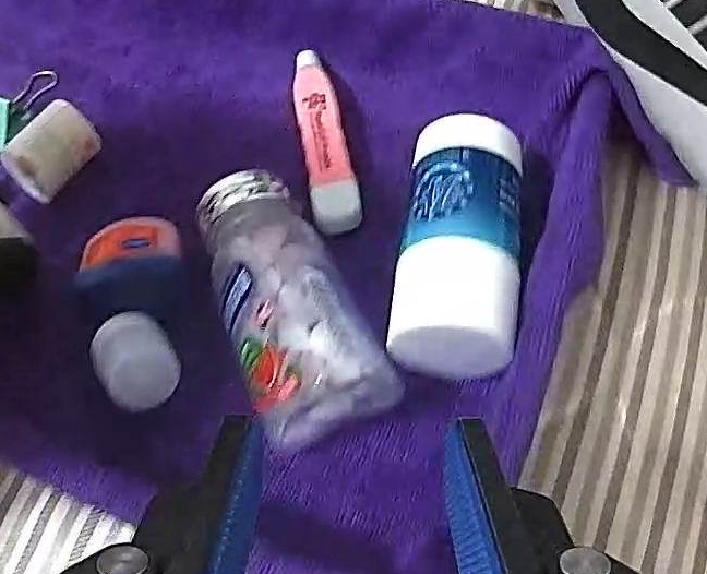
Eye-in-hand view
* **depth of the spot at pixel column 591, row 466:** 18.4 centimeters
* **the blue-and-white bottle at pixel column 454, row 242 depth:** 18.1 centimeters
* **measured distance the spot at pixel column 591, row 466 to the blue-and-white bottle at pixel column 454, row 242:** 7.8 centimeters
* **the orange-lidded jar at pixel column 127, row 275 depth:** 19.8 centimeters
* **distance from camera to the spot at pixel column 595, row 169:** 19.6 centimeters
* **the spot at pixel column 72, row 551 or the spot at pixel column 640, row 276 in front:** the spot at pixel column 72, row 551
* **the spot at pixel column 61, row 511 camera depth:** 18.9 centimeters
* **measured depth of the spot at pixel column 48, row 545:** 18.3 centimeters
